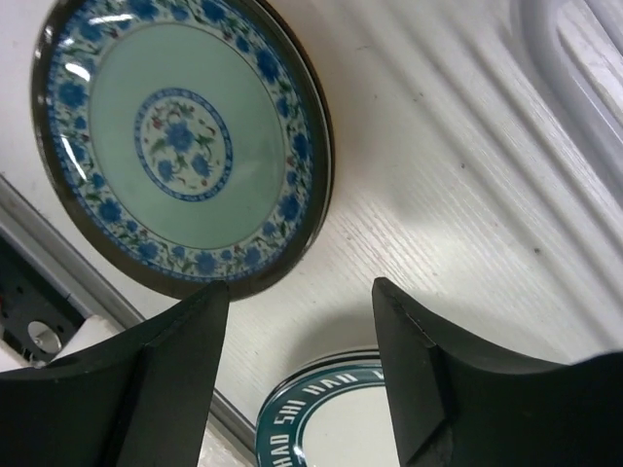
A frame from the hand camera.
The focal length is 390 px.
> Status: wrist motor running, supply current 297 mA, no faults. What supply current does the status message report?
297 mA
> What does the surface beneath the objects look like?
It is a white, slightly marked surface with long grooves or ridges.
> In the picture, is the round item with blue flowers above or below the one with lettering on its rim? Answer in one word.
Above
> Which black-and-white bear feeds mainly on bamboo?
The giant panda
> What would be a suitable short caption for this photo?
Gripper over patterned round dishware
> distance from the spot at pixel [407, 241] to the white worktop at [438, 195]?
Around 2.6 cm.
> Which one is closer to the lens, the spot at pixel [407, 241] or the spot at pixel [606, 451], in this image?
The spot at pixel [606, 451].
